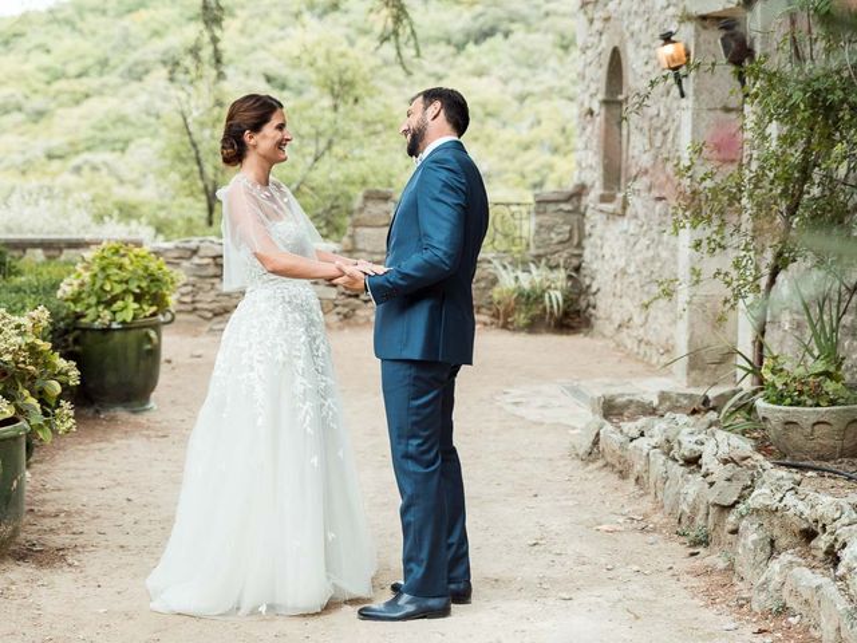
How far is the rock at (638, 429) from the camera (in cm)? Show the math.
Edge pixels: (619, 428), (656, 419)
Physical size ~ 20.0 cm
Size in the image = sqrt((656 - 619)**2 + (428 - 419)**2) = 38 px
Focal length ~ 1210 px
Depth = focal length * physical size / size in the image = 1210 * 20.0 / 38 = 636.8 cm
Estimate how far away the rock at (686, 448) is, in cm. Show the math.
Edge pixels: (693, 429), (682, 463)
Physical size ~ 16.2 cm
Size in the image = sqrt((693 - 682)**2 + (463 - 429)**2) = 36 px
Depth = focal length * physical size / size in the image = 1210 * 16.2 / 36 = 544.5 cm
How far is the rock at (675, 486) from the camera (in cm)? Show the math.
Edge pixels: (676, 463), (673, 518)
Physical size ~ 24.5 cm
Size in the image = sqrt((676 - 673)**2 + (518 - 463)**2) = 55 px
Depth = focal length * physical size / size in the image = 1210 * 24.5 / 55 = 539.0 cm
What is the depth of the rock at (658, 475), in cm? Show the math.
Edge pixels: (659, 451), (655, 500)
Physical size ~ 23.0 cm
Size in the image = sqrt((659 - 655)**2 + (500 - 451)**2) = 49 px
Depth = focal length * physical size / size in the image = 1210 * 23.0 / 49 = 568.0 cm
